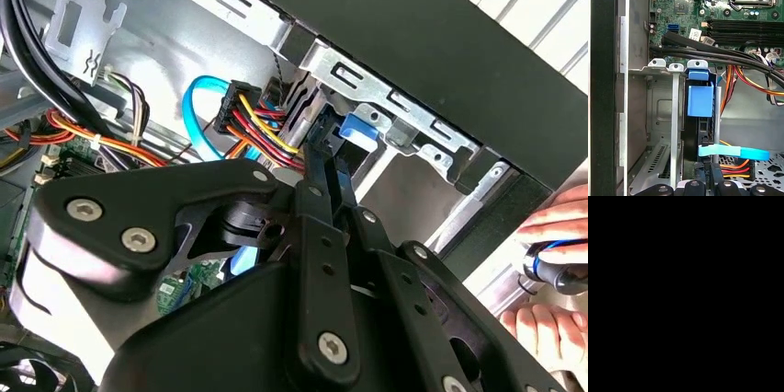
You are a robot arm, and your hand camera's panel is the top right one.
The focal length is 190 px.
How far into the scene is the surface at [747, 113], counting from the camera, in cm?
Roughly 31.5 cm from the viewpoint.

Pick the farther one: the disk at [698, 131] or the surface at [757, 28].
The surface at [757, 28], it's more distant.

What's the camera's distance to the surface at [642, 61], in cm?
Its depth is about 26.3 cm.

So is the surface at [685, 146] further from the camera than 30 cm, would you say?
no

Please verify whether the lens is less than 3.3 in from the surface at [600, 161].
no

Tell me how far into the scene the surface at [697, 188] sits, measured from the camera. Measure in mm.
It's 107 mm away.

